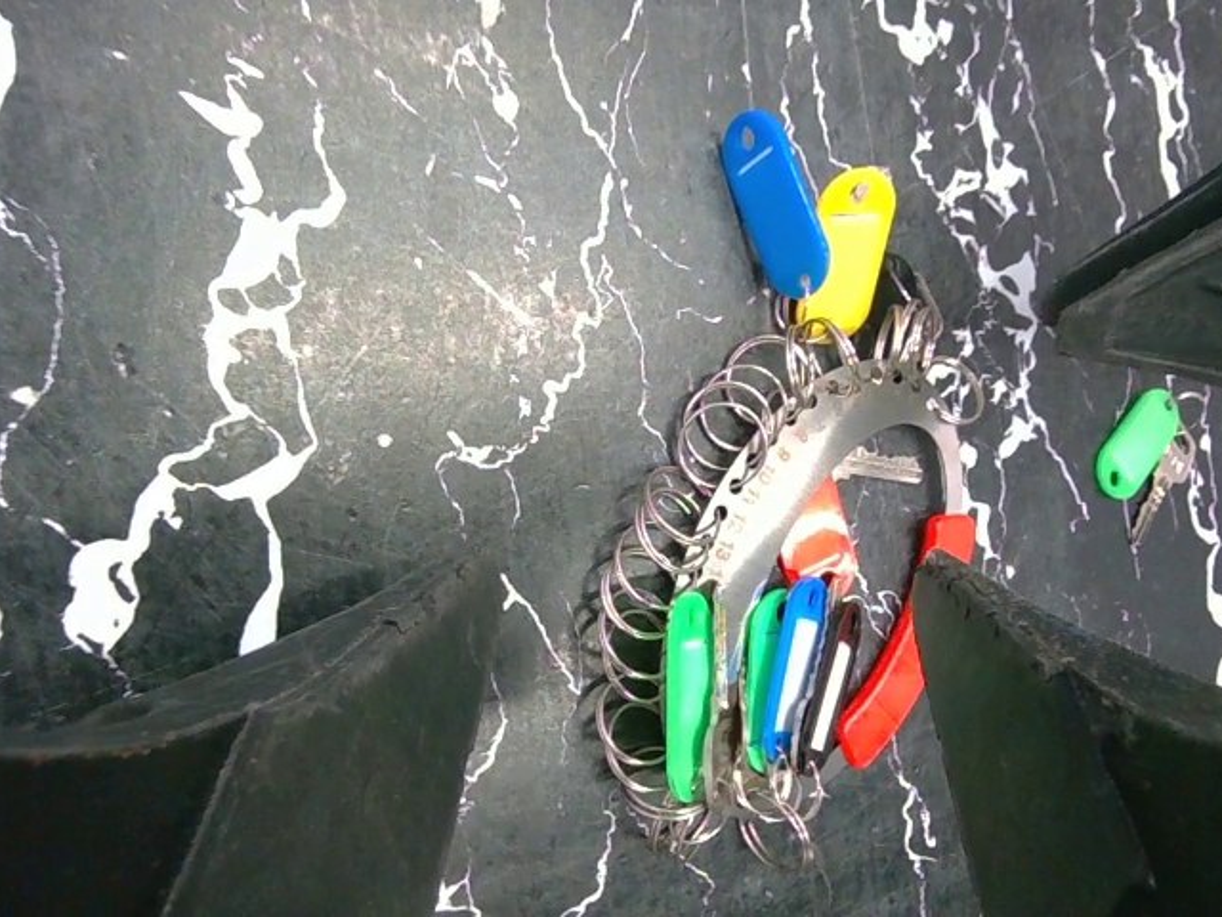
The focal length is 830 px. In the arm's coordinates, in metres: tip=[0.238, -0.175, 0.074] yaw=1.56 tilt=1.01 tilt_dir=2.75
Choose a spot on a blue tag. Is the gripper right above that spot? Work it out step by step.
Blue tag: pixel (776, 201)
Going straight down, the gripper lands at: (582, 545)
Offset right in the image ≈ 0.042 m
Offset up in the image ≈ 0.085 m
Image right, in the arm's axes = (cos(yaw), sin(yaw)) = (cos(1.56), sin(1.56)) = (0.011, 1.000)
Image up, in the arm's axes = (-sin(yaw), cos(yaw)) = (-1.000, 0.011)
Move = offset right × image right + offset up × image up = 0.042 × (0.011, 1.000) + 0.085 × (-1.000, 0.011) = (-0.085, 0.043) m
Target = tip + move = (0.238, -0.175) + (-0.085, 0.043) = (0.153, -0.132) m
Length of the move = √((-0.085)² + 0.043²) = 0.095 m
Lined up (within 0.02 m)? 0.095 ≥ 0.02, so no
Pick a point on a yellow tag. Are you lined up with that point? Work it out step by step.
Yellow tag: pixel (850, 249)
Going straight down, the gripper lands at: (582, 545)
Offset right in the image ≈ 0.064 m
Offset up in the image ≈ 0.077 m
Image right, in the arm's axes = (cos(yaw), sin(yaw)) = (cos(1.56), sin(1.56)) = (0.011, 1.000)
Image up, in the arm's axes = (-sin(yaw), cos(yaw)) = (-1.000, 0.011)
Move = offset right × image right + offset up × image up = 0.064 × (0.011, 1.000) + 0.077 × (-1.000, 0.011) = (-0.076, 0.065) m
Target = tip + move = (0.238, -0.175) + (-0.076, 0.065) = (0.162, -0.110) m
Length of the move = √((-0.076)² + 0.065²) = 0.100 m
Lined up (within 0.02 m)? 0.100 ≥ 0.02, so no
